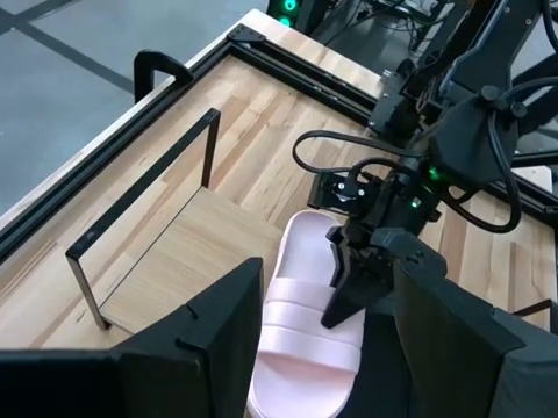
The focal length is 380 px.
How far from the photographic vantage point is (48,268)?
1.451 ft

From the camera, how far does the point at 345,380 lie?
0.361 m

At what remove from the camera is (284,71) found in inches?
28.99

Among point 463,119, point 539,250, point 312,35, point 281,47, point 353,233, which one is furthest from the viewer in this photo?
point 312,35

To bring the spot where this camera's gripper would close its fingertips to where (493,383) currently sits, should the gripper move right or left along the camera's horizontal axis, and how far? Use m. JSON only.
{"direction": "right", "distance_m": 0.017}

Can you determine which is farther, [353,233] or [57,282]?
[57,282]

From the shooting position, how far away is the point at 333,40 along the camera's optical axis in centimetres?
228.3

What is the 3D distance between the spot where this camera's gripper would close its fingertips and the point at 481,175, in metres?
0.255

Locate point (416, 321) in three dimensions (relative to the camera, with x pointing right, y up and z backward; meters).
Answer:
(0.032, -0.026, -0.084)

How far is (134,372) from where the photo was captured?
4.3 cm

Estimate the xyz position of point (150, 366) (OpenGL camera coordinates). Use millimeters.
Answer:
(-16, -19, -47)

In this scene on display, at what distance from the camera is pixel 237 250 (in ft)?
1.521

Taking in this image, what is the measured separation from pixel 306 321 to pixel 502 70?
32.8 cm

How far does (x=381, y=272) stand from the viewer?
33.7cm

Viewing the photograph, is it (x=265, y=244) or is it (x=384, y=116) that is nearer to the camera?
(x=265, y=244)

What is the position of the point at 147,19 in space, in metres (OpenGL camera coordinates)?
(-0.737, 1.065, -2.147)

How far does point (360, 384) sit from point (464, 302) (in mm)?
390

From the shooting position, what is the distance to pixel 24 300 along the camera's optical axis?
1.373 ft

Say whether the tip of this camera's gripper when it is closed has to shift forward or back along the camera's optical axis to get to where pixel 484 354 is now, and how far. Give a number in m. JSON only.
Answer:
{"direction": "back", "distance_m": 0.051}

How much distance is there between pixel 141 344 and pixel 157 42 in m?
2.283

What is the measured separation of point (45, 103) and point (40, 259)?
150.3 centimetres

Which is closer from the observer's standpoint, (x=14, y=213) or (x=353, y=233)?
(x=353, y=233)

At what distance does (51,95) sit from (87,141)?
0.304m

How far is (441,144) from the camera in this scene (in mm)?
313

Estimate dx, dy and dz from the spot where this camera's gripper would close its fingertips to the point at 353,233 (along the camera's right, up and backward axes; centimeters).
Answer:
(5.7, -0.4, -25.5)

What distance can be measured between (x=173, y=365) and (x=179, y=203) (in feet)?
1.625

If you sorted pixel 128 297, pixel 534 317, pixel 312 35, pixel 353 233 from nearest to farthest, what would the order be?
pixel 353 233
pixel 128 297
pixel 534 317
pixel 312 35
